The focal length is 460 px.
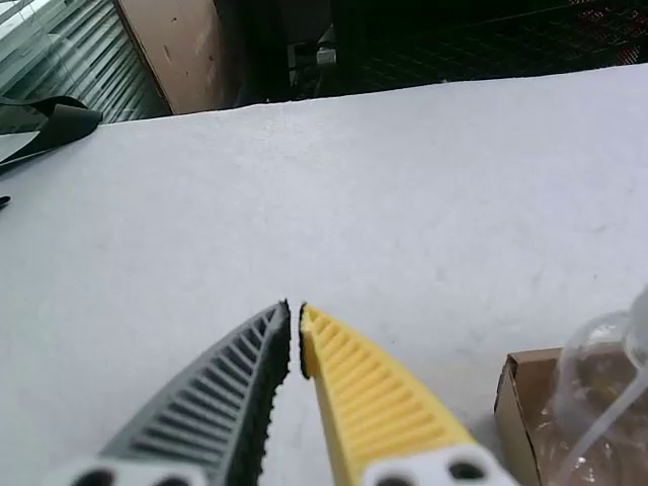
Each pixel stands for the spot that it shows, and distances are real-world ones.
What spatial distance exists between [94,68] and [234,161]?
0.819 m

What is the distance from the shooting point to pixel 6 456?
246 mm

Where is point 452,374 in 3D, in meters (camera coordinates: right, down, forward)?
(0.065, 0.063, 0.227)

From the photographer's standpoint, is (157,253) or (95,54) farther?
(95,54)

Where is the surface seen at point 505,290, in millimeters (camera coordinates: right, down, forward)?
(101, 24, 252)

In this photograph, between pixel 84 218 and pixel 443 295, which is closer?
pixel 443 295

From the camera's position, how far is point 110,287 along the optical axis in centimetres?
32.0

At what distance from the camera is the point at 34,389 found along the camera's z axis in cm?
27.3

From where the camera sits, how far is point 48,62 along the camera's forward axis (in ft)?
3.007

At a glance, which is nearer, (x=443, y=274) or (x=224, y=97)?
(x=443, y=274)

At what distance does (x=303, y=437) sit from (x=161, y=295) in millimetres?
142

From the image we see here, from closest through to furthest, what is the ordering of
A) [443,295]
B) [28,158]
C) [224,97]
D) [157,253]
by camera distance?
[443,295] → [157,253] → [28,158] → [224,97]

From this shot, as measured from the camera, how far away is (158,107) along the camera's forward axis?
1.077m

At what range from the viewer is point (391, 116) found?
39.0cm

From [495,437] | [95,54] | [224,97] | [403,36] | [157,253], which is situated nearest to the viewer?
[495,437]

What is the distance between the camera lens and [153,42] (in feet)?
3.287

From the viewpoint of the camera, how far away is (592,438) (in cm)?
14.0

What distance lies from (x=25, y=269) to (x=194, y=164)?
15.6 centimetres

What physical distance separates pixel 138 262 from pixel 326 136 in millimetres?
184

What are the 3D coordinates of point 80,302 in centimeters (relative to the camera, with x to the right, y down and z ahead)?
(-16.6, 3.9, 31.6)

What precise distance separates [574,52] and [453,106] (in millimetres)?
381

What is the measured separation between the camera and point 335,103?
0.425 metres

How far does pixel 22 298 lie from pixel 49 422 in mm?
116
